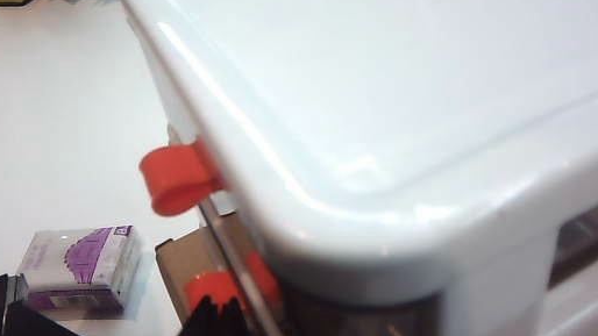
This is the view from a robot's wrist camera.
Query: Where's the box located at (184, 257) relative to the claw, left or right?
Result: left
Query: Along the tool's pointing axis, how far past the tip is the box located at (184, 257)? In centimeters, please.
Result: approx. 12.9 centimeters
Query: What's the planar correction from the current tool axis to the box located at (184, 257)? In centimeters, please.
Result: left by 3.8 centimeters / down by 12.2 centimeters
